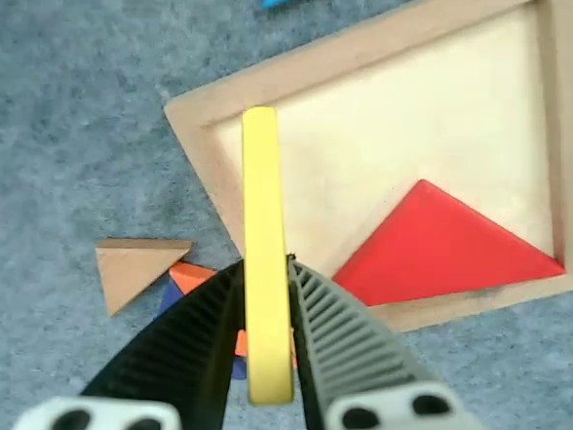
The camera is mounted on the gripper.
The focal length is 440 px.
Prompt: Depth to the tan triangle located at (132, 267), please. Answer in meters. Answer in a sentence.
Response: In camera coordinates, the tan triangle located at (132, 267) has a depth of 0.165 m.

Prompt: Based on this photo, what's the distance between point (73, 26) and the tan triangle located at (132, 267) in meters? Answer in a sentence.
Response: The distance from point (73, 26) to the tan triangle located at (132, 267) is 0.084 m.

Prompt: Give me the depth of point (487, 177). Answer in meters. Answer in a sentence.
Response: Point (487, 177) sits 0.154 m from the camera.

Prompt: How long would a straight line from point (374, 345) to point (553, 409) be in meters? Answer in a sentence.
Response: A string stretched from point (374, 345) to point (553, 409) would measure 0.196 m.

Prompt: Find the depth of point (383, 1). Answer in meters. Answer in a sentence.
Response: The range from the camera to point (383, 1) is 0.126 m.

